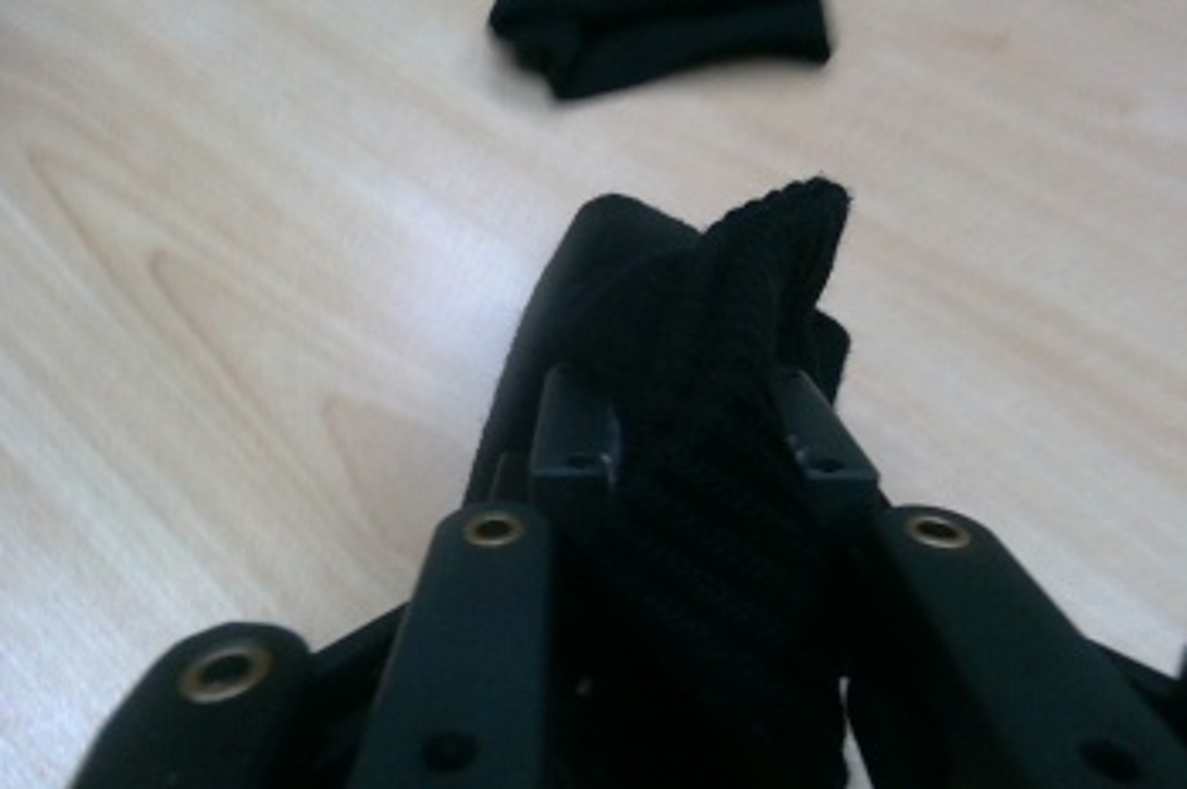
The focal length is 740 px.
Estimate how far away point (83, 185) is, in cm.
17.8
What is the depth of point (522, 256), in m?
0.176
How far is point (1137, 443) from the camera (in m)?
0.161
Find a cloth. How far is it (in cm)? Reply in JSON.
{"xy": [607, 32], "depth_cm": 20.7}
